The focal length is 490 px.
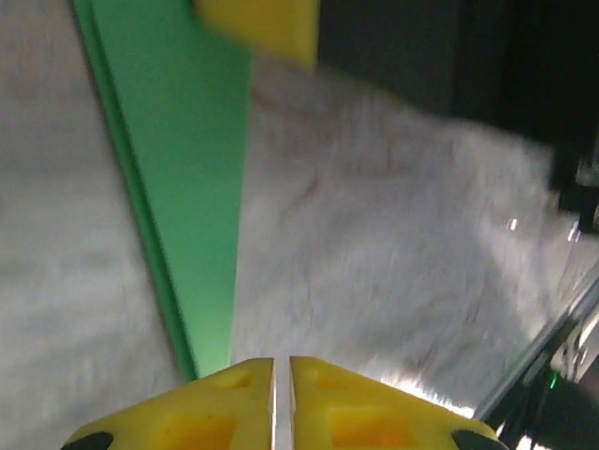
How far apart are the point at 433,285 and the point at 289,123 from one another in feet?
0.446

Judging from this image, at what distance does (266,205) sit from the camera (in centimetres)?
15.9

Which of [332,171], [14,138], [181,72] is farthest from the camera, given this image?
[332,171]

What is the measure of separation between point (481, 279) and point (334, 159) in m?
0.164

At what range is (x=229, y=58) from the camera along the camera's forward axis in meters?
0.135

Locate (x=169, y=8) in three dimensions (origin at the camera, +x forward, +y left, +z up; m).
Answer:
(0.119, 0.033, 0.055)

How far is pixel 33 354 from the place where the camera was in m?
0.113

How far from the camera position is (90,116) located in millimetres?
111

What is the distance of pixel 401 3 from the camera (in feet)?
0.329

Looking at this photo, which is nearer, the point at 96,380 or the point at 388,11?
the point at 388,11

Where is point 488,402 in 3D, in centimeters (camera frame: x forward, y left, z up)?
(35.2, -13.3, -12.5)

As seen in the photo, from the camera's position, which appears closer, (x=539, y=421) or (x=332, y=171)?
(x=332, y=171)

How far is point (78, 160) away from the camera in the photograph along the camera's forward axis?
11.1 cm

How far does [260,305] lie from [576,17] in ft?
0.391

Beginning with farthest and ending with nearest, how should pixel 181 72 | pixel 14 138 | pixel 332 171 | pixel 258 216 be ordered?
pixel 332 171
pixel 258 216
pixel 181 72
pixel 14 138

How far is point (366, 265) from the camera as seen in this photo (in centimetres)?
20.7

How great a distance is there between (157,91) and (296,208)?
6.6cm

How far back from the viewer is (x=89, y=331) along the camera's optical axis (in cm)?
12.2

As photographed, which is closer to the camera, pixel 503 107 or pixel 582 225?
pixel 503 107

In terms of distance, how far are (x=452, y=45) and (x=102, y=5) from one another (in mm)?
80

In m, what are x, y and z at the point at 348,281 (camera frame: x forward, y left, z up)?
(0.200, -0.020, -0.023)

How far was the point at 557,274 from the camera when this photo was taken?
1.349 ft

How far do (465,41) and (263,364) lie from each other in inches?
3.15
